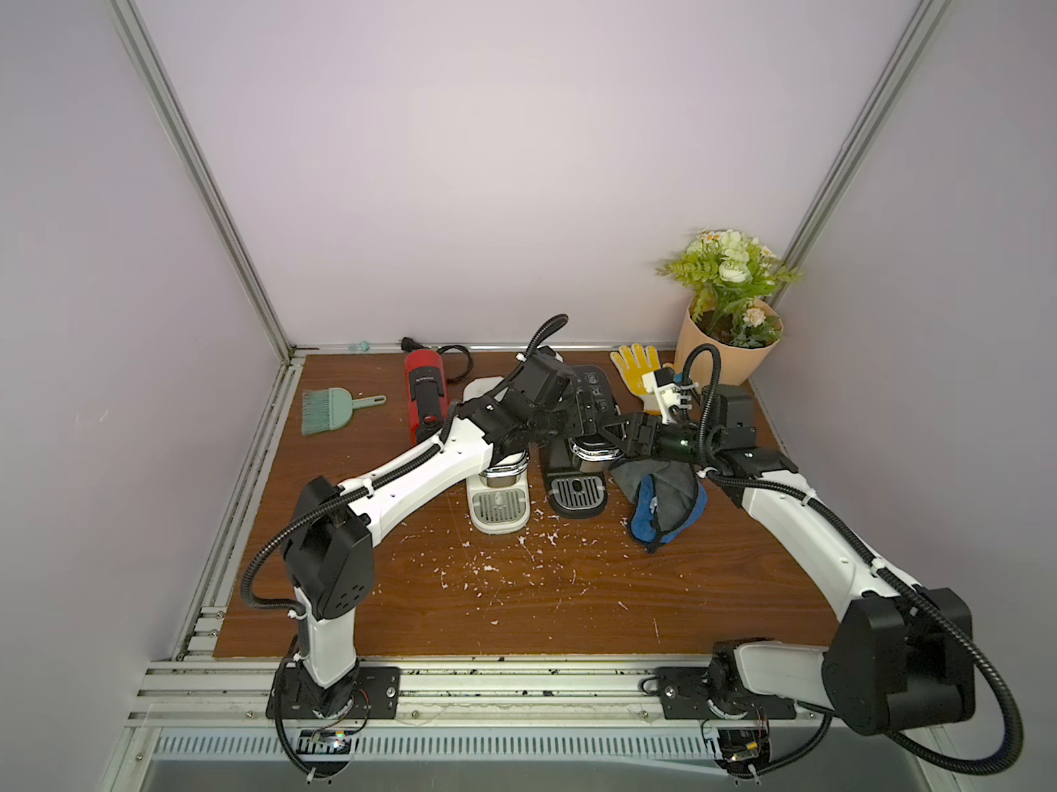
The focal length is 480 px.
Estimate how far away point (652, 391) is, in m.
0.76
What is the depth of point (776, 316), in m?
1.04
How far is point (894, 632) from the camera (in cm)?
40.5
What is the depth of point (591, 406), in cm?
73.5
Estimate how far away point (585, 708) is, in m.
0.74
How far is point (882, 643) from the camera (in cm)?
40.4
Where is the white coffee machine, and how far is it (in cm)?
(497, 502), 93.9 cm
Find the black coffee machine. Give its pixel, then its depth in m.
(581, 455), 0.770 m
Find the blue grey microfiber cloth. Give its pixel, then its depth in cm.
(667, 499), 92.9 cm
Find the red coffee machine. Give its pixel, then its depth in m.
(427, 377), 0.913 m
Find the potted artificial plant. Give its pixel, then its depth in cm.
(733, 311), 105.8 cm
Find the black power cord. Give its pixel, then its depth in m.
(406, 344), 1.252 m
